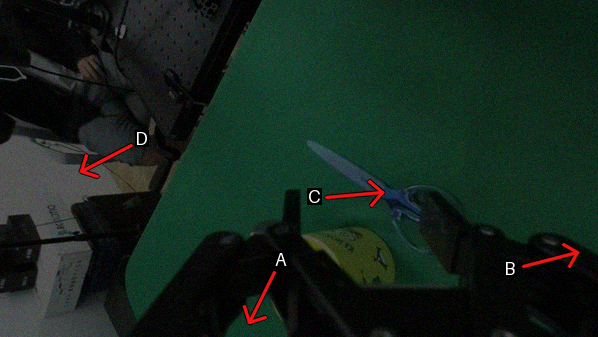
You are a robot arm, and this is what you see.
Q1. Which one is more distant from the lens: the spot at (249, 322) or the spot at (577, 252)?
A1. spot at (249, 322)

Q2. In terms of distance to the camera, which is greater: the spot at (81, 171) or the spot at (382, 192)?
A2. spot at (81, 171)

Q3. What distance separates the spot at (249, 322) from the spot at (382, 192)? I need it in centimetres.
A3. 26.7

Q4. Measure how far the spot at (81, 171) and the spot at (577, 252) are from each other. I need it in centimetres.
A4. 260.2

